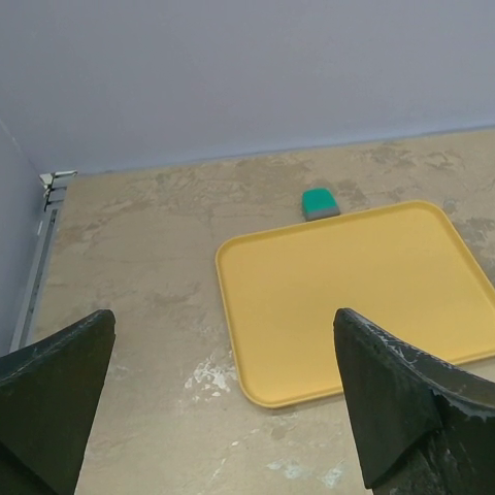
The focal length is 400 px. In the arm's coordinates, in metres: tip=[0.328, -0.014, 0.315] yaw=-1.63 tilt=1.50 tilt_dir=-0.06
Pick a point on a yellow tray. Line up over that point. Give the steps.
Yellow tray: at (364, 294)
Spot straight below the gripper: (260, 470)
Error right in the picture ≈ 0.130 m
Error up in the picture ≈ 0.182 m
Picture right, in the arm's axes = (cos(yaw), sin(yaw)) = (cos(-1.63), sin(-1.63)) = (-0.059, -0.998)
Picture up, in the arm's axes = (-sin(yaw), cos(yaw)) = (0.998, -0.059)
Move = error right × picture right + error up × picture up = 0.130 × (-0.059, -0.998) + 0.182 × (0.998, -0.059) = (0.174, -0.140) m
Target = tip + move = (0.328, -0.014) + (0.174, -0.140) = (0.502, -0.154) m
Distance to move = √(0.174² + (-0.140)²) = 0.223 m
Already lined up (within 0.02 m)? 0.223 ≥ 0.02, so no
